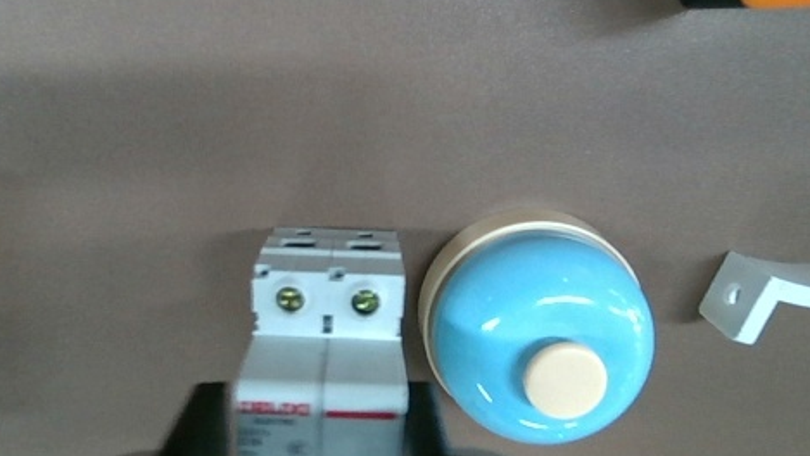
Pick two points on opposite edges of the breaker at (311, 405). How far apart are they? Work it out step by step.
Physical span ≈ 3.6 cm
Edge pixels: (235, 405), (406, 405)
Apparent span = 406 - 235 = 171 px
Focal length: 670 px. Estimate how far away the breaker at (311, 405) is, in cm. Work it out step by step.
Distance from the camera = focal length · physical span / apparent span = 670 · 3.6 / 171 = 14.1 cm
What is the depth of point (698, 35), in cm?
18.2
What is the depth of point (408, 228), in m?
0.196
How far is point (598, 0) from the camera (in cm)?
18.0
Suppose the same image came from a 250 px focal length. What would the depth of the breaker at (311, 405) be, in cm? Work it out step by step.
Distance from the camera = focal length · physical span / apparent span = 250 · 3.6 / 171 = 5.3 cm
